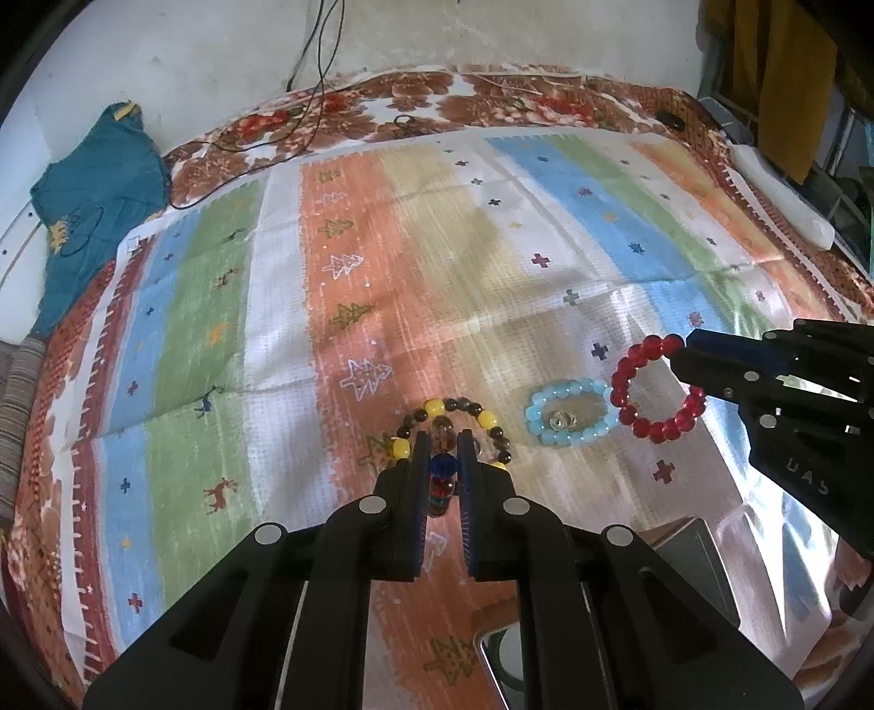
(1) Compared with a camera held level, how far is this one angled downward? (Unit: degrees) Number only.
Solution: 59
